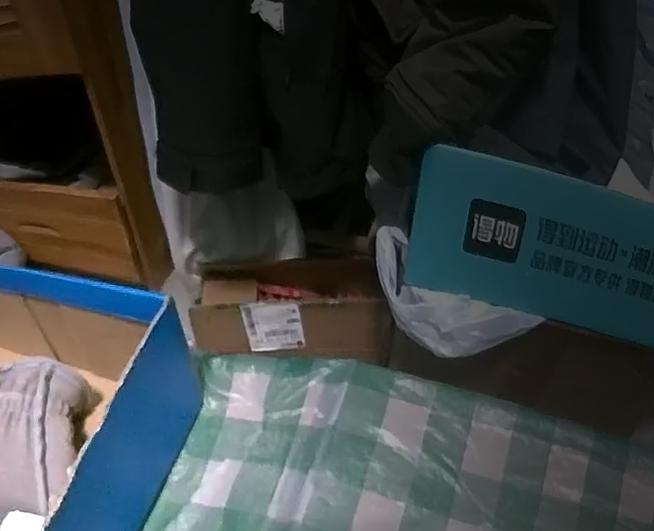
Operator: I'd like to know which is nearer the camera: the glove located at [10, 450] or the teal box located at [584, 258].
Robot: the glove
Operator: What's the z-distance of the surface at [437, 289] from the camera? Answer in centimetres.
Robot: around 54.4 cm
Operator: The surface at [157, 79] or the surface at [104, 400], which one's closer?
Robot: the surface at [104, 400]
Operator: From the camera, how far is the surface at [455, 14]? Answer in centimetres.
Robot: around 46.7 cm
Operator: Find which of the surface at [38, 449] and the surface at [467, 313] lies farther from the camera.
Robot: the surface at [467, 313]
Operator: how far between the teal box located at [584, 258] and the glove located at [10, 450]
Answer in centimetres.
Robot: around 48.2 cm
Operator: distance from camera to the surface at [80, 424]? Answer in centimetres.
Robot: around 38.1 cm
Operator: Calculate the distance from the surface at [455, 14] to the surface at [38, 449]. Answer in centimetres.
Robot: around 46.3 cm
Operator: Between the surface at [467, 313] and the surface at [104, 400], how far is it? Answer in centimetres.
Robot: around 32.7 cm
